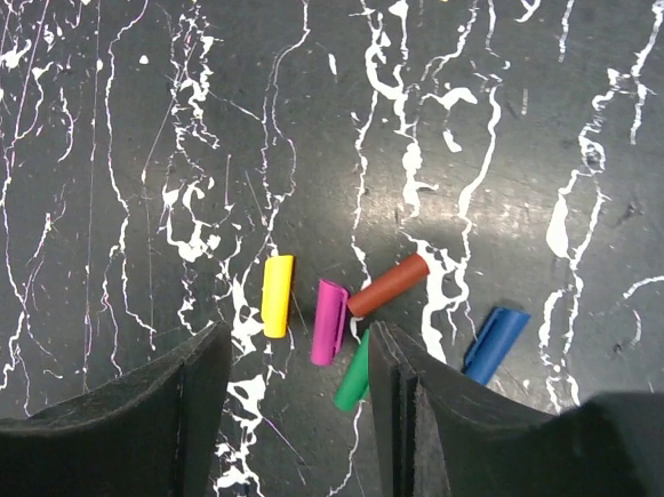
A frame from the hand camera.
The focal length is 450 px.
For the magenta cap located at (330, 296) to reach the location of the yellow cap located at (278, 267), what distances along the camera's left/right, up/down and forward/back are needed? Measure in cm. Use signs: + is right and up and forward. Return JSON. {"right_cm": -2.6, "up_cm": 1.4, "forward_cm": 0.4}
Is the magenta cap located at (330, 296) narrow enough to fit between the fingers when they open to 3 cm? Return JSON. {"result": true}
